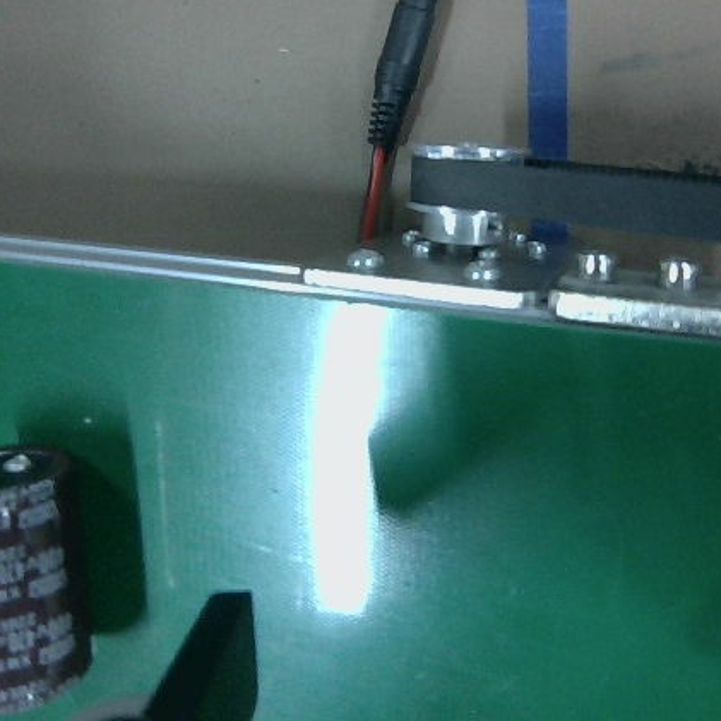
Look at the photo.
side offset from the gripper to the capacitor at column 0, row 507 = Left 0.10 m.
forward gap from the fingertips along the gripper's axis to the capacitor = 0.01 m.
